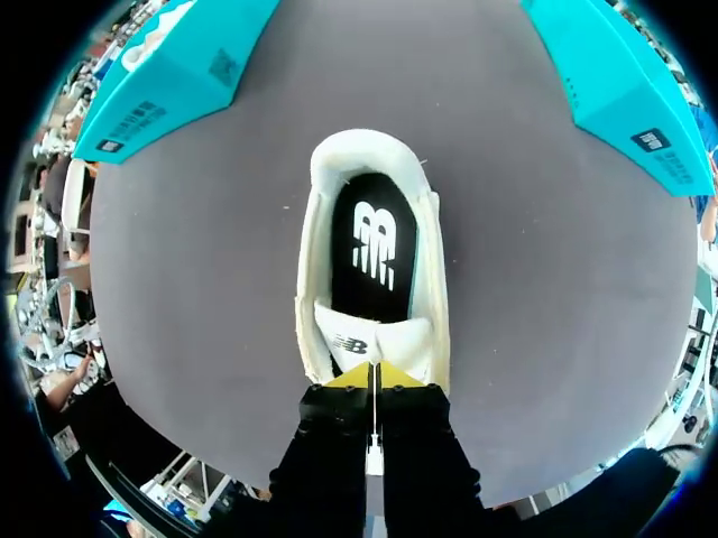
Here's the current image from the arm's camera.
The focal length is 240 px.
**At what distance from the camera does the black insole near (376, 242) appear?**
15.8 centimetres

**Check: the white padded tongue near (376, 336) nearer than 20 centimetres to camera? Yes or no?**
yes

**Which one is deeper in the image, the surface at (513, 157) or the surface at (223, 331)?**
the surface at (223, 331)

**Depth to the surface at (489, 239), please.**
19.1 centimetres

